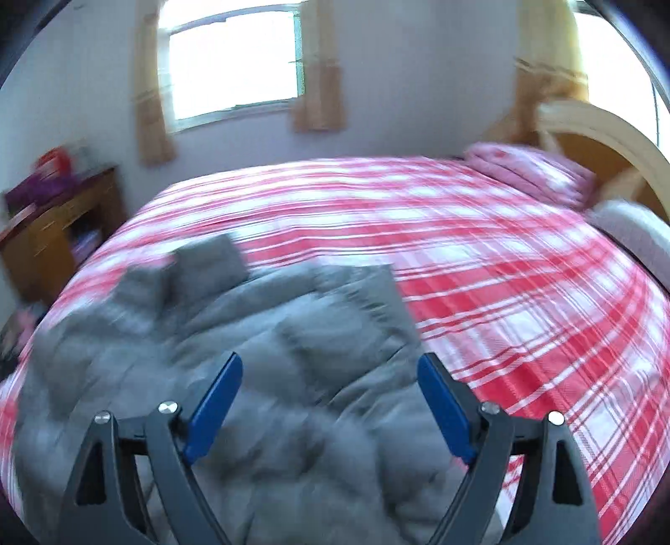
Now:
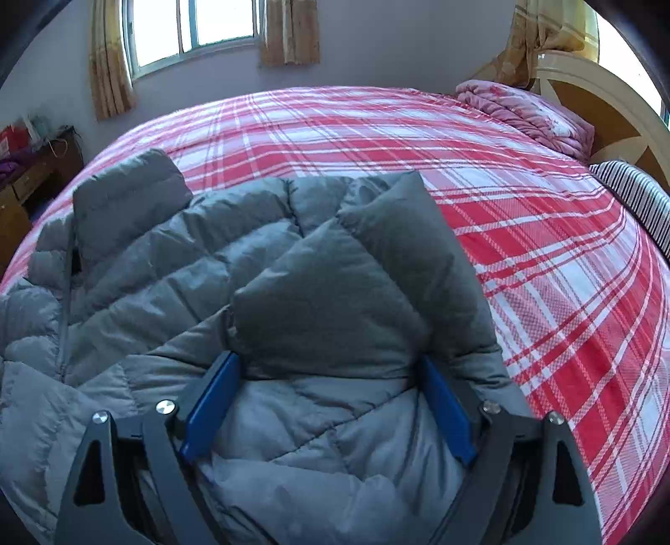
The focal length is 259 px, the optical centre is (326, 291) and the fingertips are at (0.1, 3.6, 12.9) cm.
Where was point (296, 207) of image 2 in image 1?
[317, 286]
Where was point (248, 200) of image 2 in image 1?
[288, 280]
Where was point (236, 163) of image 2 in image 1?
[276, 244]
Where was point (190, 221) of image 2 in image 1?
[253, 289]
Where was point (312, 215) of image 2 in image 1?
[327, 290]
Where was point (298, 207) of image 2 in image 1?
[319, 286]
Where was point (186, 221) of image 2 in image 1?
[251, 289]
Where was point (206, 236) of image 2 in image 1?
[262, 297]
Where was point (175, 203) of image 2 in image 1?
[240, 274]
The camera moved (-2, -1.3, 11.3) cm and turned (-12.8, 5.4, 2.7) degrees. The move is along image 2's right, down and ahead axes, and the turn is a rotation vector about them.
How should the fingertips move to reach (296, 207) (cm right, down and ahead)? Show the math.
Same point in image 1: (317, 286)
Lens distortion: too large to triangulate
Depth by eye ≈ 15.6 cm
Right of the camera ≈ -1.9 cm
Down from the camera ≈ -5.2 cm
From the fingertips = (right, down, depth) − fingertips = (-1.9, -5.2, 15.6) − (0.1, 3.6, 12.9) = (-2.0, -8.8, 2.7) cm
If I closed now, would that point be between the fingertips? no
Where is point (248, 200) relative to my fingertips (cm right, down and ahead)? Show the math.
Same point in image 1: (288, 280)
Lens distortion: too large to triangulate
Depth by eye ≈ 15.1 cm
Right of the camera ≈ -5.0 cm
Down from the camera ≈ -5.7 cm
From the fingertips = (right, down, depth) − fingertips = (-5.0, -5.7, 15.1) − (0.1, 3.6, 12.9) = (-5.1, -9.3, 2.2) cm
If I closed now, would that point be between the fingertips? no
